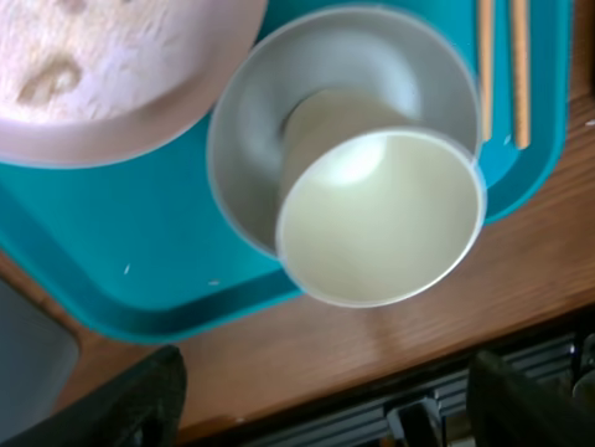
Depth ordering question: the pale pink plate at (81, 62) in front of pixel (67, 370) relative to the camera?
Answer:
Yep
Find the distance between the small white cup at (379, 216) and the camera.
Answer:
16.9 centimetres
Between the pale pink plate at (81, 62) and pixel (68, 55), what's the distance?
Answer:
0.5 centimetres
closer to camera: pixel (401, 225) or pixel (497, 296)?
Answer:
Pixel (401, 225)
which is deeper pixel (15, 394) or pixel (68, 55)
Answer:
Pixel (15, 394)
Length of the straight line joining the small white cup at (379, 216) and pixel (71, 35)?
Answer:
14.9 centimetres
